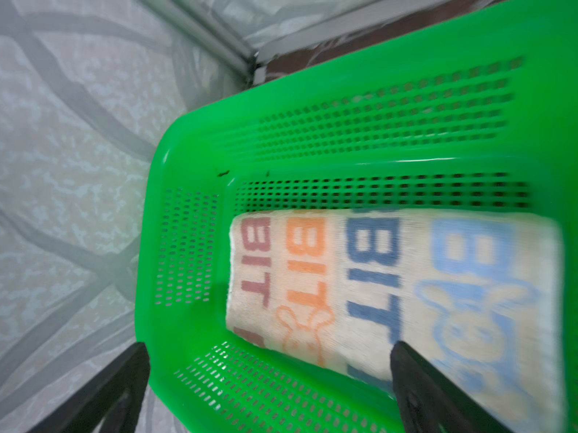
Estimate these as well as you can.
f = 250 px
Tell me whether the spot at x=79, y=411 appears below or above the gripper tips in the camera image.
Below.

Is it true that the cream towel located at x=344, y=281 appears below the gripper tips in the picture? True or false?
False.

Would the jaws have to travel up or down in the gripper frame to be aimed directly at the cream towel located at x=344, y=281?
Down.

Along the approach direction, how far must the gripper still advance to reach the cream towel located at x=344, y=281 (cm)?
Around 10.1 cm.

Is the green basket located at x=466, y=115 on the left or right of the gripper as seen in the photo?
Right.

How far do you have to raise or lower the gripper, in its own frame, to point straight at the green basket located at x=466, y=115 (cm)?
7.2 cm up.

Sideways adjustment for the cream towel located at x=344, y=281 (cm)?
6.5 cm right.

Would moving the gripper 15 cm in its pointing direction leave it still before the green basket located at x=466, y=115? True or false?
False.

